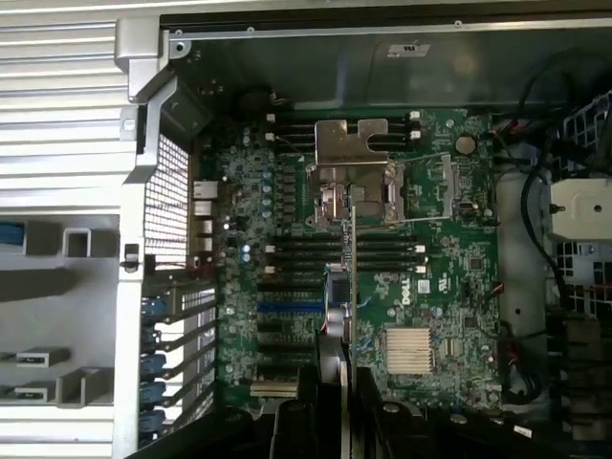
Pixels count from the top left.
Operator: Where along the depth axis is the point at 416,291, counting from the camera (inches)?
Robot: 15.0 in, roughly.
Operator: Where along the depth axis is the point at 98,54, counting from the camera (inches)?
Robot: 17.5 in, roughly.
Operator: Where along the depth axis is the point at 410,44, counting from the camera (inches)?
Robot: 10.8 in, roughly.
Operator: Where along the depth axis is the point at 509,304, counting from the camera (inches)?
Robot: 14.9 in, roughly.
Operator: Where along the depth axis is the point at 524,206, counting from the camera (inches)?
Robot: 13.6 in, roughly.
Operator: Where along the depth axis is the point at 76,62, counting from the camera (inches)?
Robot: 17.6 in, roughly.
